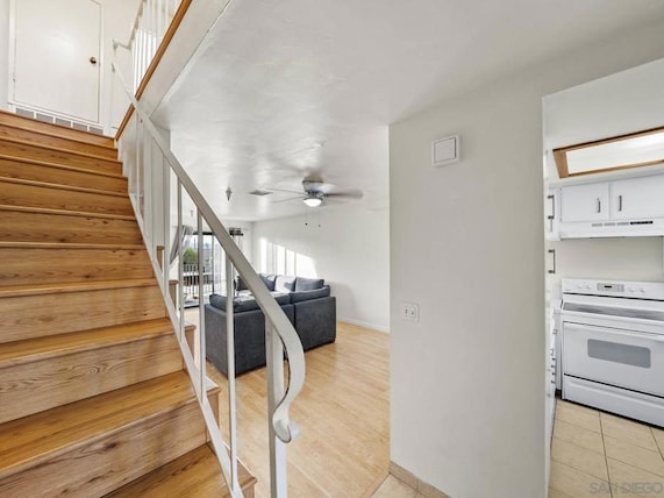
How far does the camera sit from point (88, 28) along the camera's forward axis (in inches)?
141

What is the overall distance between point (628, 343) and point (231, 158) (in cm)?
373

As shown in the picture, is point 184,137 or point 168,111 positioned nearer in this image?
point 168,111

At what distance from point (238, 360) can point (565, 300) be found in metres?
3.66

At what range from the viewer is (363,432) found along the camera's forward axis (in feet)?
7.46

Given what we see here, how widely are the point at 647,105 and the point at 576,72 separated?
20.8 inches

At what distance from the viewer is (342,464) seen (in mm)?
1920

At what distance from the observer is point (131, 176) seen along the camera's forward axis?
7.44ft

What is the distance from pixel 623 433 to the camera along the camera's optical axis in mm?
2242

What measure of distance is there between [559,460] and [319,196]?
316cm

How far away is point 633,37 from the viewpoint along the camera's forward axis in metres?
1.05

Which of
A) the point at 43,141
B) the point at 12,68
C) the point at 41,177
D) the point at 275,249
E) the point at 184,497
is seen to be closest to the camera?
the point at 184,497

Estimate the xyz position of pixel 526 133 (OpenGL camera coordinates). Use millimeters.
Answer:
(895, 534, -1319)

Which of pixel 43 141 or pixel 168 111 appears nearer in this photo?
pixel 168 111

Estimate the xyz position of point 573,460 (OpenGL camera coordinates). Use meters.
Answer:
(1.67, -1.46, -1.99)

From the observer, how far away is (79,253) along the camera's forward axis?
1.56 metres

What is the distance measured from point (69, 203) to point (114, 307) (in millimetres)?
1053

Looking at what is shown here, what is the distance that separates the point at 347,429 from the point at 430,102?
241 cm

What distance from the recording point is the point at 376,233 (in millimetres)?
5427

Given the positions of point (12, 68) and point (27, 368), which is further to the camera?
point (12, 68)

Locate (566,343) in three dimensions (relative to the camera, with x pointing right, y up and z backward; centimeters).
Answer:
(219, -88, -267)

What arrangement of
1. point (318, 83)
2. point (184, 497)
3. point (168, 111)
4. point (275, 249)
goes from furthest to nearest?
point (275, 249) > point (168, 111) > point (318, 83) > point (184, 497)

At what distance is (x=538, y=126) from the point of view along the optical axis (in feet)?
4.22
